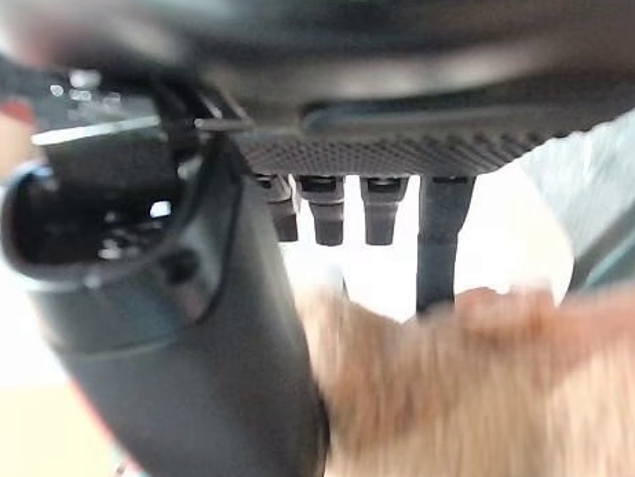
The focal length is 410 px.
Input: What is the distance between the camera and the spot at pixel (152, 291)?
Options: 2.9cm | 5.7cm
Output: 5.7cm
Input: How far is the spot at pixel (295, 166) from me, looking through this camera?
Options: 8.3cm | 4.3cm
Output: 8.3cm
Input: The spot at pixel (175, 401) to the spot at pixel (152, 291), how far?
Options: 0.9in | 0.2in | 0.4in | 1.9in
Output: 0.9in
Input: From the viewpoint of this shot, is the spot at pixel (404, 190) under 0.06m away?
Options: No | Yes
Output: No
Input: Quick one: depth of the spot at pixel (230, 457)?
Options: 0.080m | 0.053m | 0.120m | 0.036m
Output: 0.080m
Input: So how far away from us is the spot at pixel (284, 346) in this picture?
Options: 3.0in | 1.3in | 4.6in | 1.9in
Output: 3.0in
